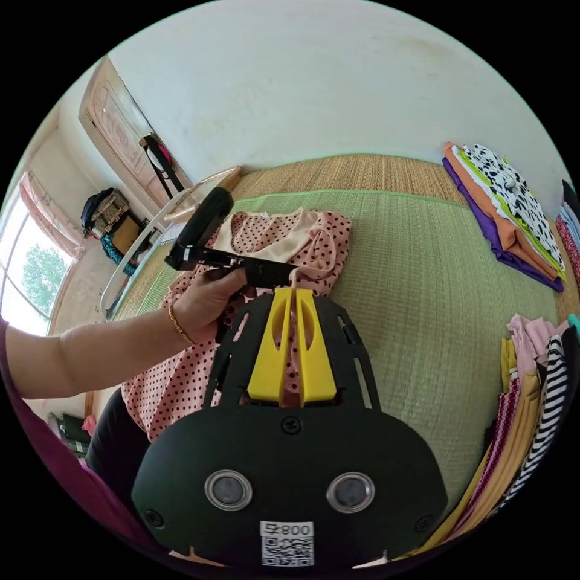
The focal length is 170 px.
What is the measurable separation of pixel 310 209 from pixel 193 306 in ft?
1.137

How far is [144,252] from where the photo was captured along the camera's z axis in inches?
61.51

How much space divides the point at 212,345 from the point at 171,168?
1.192m

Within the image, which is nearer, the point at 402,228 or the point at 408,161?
the point at 402,228

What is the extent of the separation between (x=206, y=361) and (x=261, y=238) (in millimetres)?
286

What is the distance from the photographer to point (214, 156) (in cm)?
65.4

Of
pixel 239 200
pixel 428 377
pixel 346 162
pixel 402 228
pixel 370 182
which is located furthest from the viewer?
pixel 239 200

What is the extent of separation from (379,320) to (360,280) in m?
0.075

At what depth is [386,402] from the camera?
0.547 feet

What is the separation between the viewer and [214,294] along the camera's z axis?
7.37 inches

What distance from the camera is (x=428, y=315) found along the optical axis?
199 mm

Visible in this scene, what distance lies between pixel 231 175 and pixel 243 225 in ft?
1.298

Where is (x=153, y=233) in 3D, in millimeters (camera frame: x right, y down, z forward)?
(-1753, -770, 1633)

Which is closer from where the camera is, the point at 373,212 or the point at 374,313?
the point at 374,313

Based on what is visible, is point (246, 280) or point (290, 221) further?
point (290, 221)

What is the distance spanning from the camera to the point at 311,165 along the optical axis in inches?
20.74

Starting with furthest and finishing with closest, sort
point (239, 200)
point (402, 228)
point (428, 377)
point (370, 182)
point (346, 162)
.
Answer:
1. point (239, 200)
2. point (346, 162)
3. point (370, 182)
4. point (402, 228)
5. point (428, 377)

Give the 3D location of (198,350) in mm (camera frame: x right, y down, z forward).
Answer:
(-176, 105, 279)

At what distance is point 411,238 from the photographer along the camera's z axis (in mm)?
266

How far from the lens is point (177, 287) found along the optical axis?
1.269ft

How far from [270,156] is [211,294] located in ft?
2.426

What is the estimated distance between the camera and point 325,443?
39 millimetres

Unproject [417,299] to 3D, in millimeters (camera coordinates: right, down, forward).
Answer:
(189, 7, 216)
